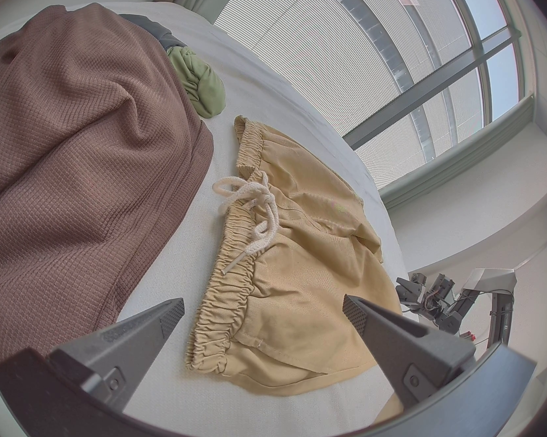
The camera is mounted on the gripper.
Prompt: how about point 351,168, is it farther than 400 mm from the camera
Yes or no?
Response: yes

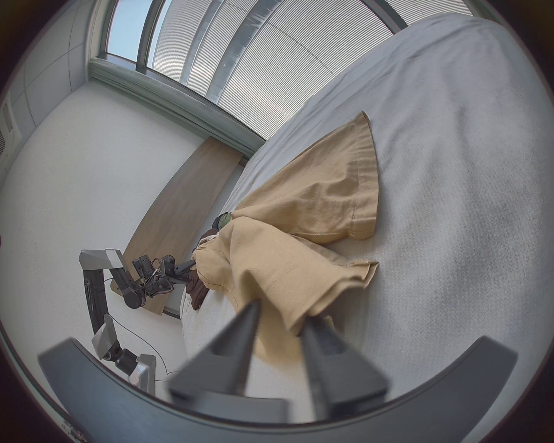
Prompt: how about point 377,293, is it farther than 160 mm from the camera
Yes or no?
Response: no

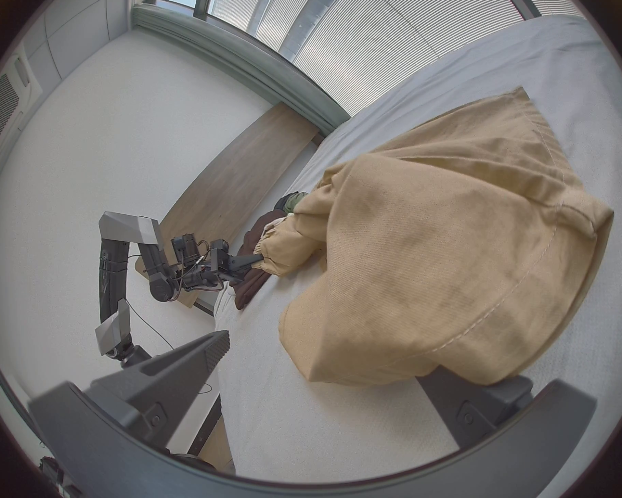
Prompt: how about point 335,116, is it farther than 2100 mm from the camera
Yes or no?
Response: no

